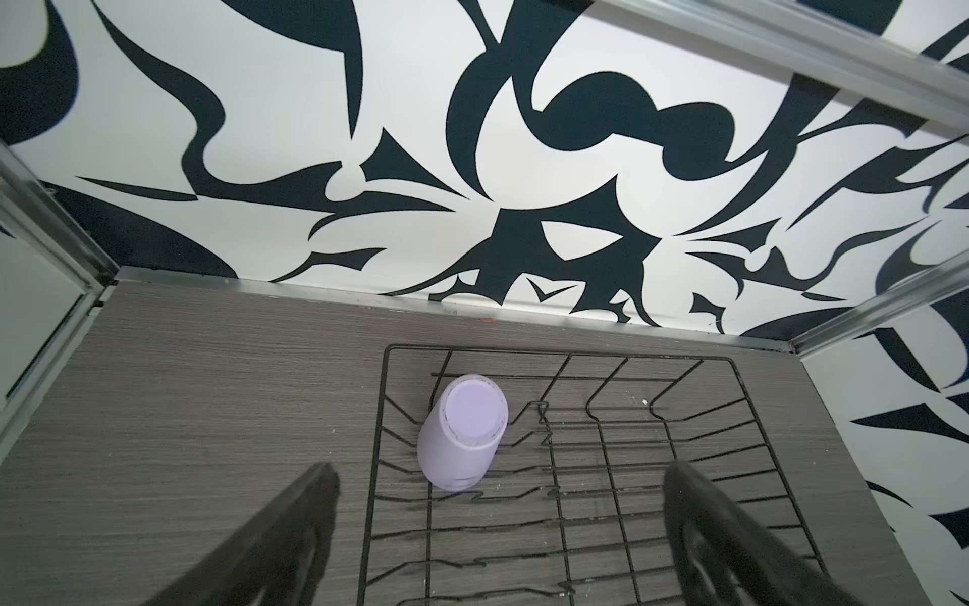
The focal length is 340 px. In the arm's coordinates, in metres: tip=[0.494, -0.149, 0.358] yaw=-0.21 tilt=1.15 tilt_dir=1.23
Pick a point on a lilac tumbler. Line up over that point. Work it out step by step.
Lilac tumbler: at (462, 430)
Spot straight below the gripper: (406, 547)
Gap right in the image ≈ 0.023 m
Gap up in the image ≈ 0.065 m
Image right, in the arm's axes = (cos(yaw), sin(yaw)) = (cos(-0.21), sin(-0.21)) = (0.978, -0.208)
Image up, in the arm's axes = (-sin(yaw), cos(yaw)) = (0.208, 0.978)
Move = gap right × image right + gap up × image up = 0.023 × (0.978, -0.208) + 0.065 × (0.208, 0.978) = (0.036, 0.059) m
New position = tip + move = (0.494, -0.149) + (0.036, 0.059) = (0.530, -0.090) m
Distance to move = √(0.036² + 0.059²) = 0.069 m
Lined up already (within 0.02 m)? 0.069 ≥ 0.02, so no
